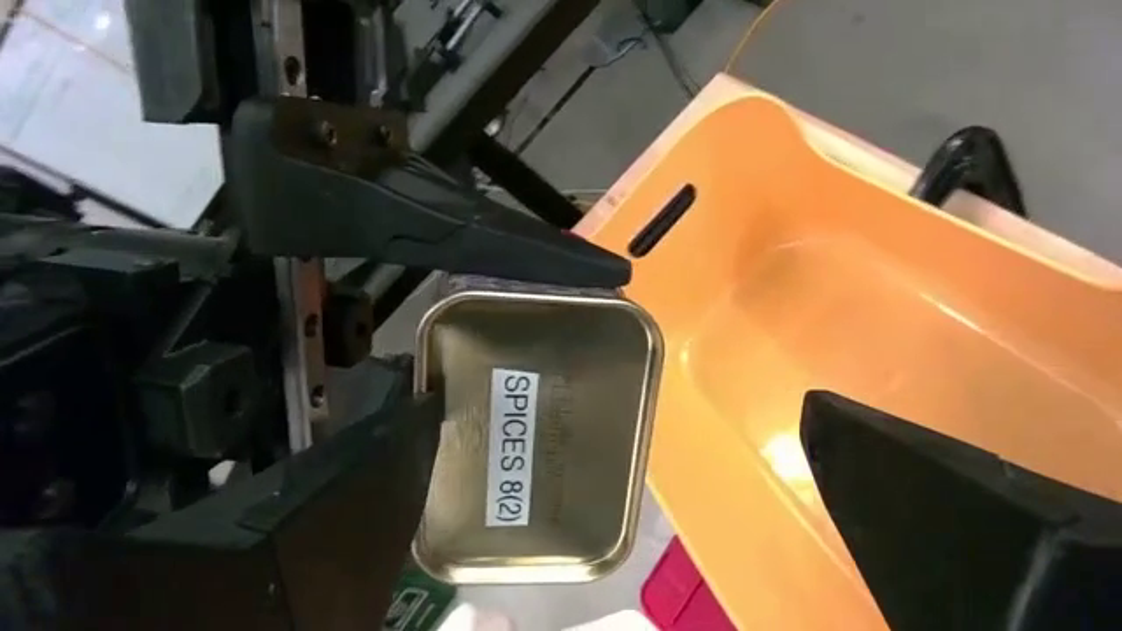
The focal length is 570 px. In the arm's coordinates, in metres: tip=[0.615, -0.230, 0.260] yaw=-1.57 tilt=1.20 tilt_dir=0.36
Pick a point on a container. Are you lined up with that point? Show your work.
Container: at (539, 356)
Where the gripper would land if it went straight down: (636, 420)
Offset right in the image ≈ -0.009 m
Offset up in the image ≈ 0.010 m
Image right, in the arm's axes = (cos(yaw), sin(yaw)) = (cos(-1.57), sin(-1.57)) = (0.001, -1.000)
Image up, in the arm's axes = (-sin(yaw), cos(yaw)) = (1.000, 0.001)
Move = offset right * image right + offset up * image up = -0.009 * (0.001, -1.000) + 0.010 * (1.000, 0.001) = (0.010, 0.009) m
New position = tip + move = (0.615, -0.230) + (0.010, 0.009) = (0.625, -0.221) m
Distance to move = sqrt(0.010^2 + 0.009^2) = 0.013 m
Lined up (within 0.02 m)? 0.013 < 0.02, so yes
